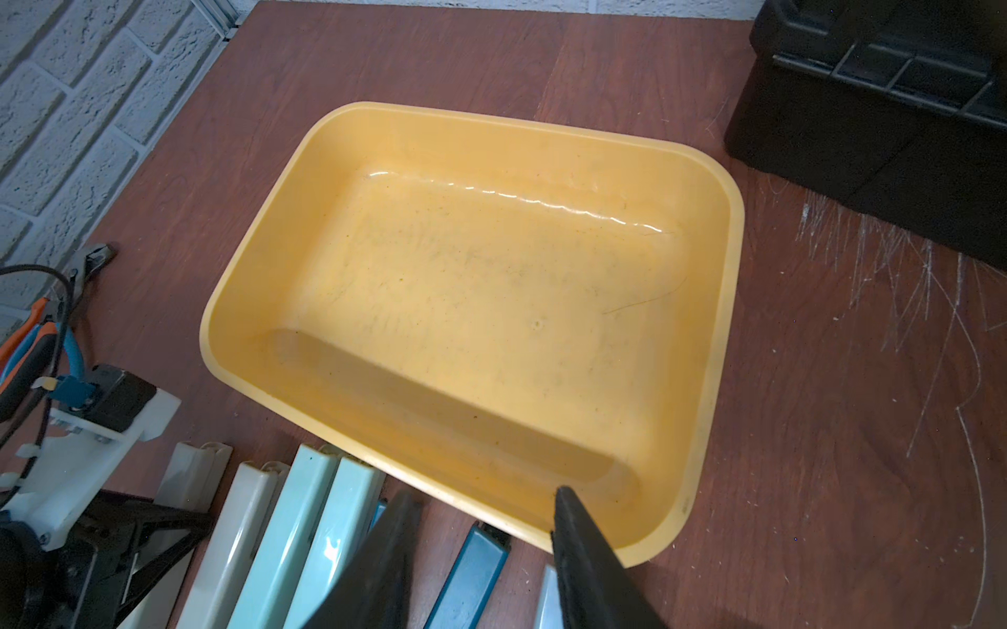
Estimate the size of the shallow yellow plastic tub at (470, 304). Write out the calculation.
Physical size ≈ 35.7 cm
Edge pixels: (226, 270), (721, 369)
Size in pixels = √((721 - 226)² + (369 - 270)²) = 505 px
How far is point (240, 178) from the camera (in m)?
0.415
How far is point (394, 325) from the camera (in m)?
0.309
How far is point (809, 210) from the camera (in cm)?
27.9
